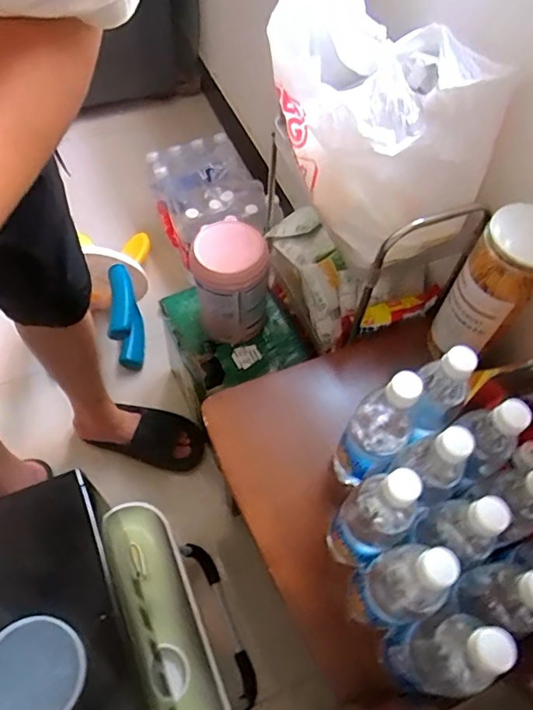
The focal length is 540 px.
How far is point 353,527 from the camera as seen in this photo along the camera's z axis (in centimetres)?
56.0

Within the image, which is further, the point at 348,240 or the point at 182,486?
the point at 182,486

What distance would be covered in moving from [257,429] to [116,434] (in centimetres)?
44.6

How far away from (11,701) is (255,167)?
52.26 inches

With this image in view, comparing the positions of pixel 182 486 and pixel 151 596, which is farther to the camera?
pixel 182 486

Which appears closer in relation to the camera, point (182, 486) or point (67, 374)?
point (67, 374)

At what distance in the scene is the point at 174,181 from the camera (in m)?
1.29

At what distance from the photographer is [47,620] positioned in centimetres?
53.4

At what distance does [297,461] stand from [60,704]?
1.215 feet

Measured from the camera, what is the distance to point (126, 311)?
1121mm

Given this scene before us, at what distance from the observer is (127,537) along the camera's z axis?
827mm

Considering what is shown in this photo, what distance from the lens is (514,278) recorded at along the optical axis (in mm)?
648

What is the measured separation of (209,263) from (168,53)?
3.952ft

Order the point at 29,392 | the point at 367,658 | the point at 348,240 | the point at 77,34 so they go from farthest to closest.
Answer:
the point at 29,392, the point at 348,240, the point at 367,658, the point at 77,34

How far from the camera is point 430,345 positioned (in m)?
0.81

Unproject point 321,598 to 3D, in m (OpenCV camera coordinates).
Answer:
(0.066, 0.294, 0.653)

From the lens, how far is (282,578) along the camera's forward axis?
0.65m

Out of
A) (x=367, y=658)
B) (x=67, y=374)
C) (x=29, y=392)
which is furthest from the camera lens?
(x=29, y=392)

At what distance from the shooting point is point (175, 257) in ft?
5.00

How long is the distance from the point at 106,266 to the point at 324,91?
67.5 centimetres

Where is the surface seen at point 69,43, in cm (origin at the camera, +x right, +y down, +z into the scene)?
(-12.2, -19.2, 33.4)

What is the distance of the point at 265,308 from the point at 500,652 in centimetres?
71.1

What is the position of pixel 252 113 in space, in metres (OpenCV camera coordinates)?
(-0.038, -0.646, 1.444)
